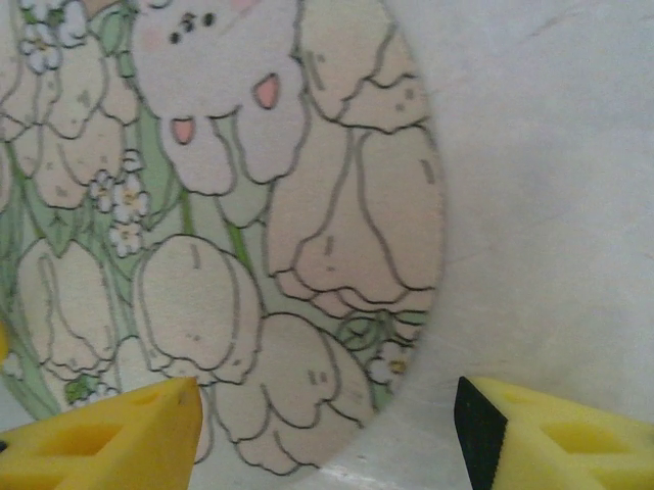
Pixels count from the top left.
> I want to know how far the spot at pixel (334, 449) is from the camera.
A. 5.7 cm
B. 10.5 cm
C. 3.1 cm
B
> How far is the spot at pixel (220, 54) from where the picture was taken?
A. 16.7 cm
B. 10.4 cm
B
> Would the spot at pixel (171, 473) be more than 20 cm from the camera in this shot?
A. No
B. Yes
A
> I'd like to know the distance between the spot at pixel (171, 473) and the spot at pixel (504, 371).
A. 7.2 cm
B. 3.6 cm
A
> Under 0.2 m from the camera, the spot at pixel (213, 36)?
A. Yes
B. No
A
